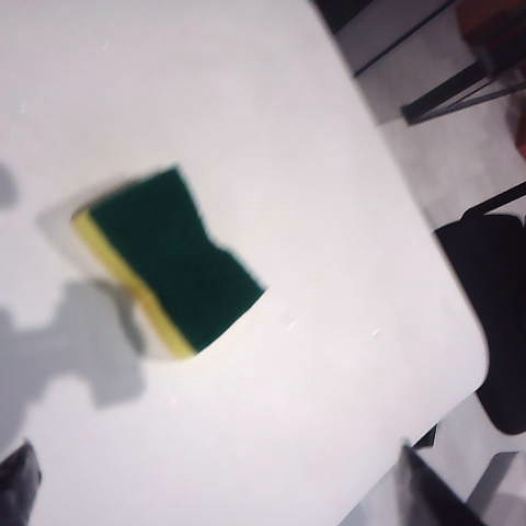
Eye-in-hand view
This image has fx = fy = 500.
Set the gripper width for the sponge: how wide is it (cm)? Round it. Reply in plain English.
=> Something like 6 centimeters.
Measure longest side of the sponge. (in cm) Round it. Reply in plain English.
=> Around 10 centimeters, longest side.
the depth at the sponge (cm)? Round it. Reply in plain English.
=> About 30 centimeters from the camera.
